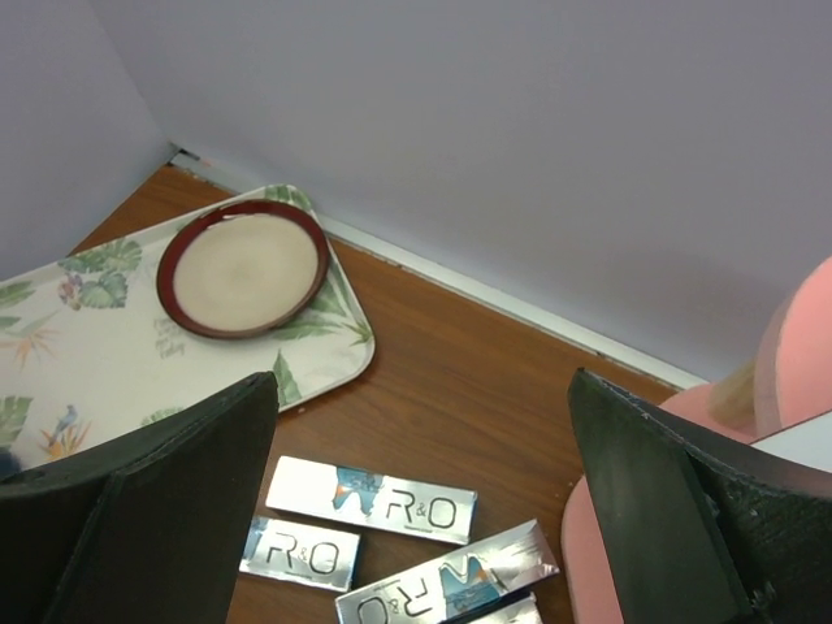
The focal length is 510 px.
* **required lateral move for the silver box near (321, 490):** Left
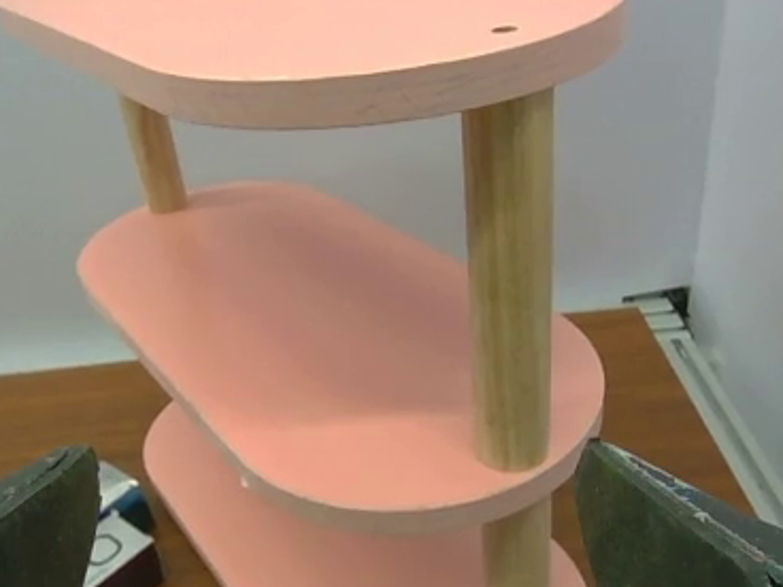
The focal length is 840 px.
* **required lateral move for the bare wooden post near (507, 139):** Right
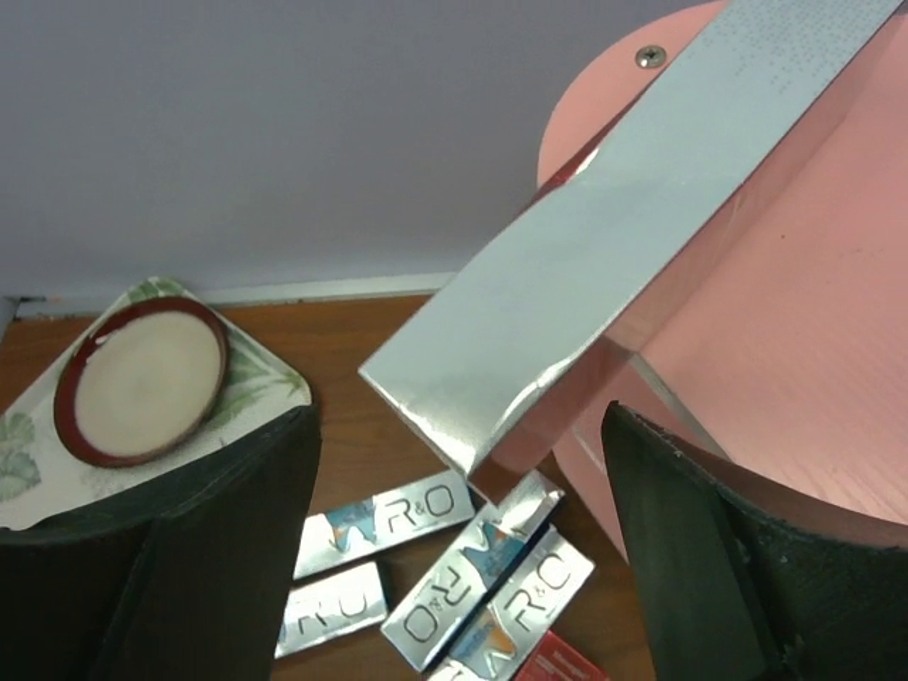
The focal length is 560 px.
* **required lateral move for the red box near (554, 660):** Right
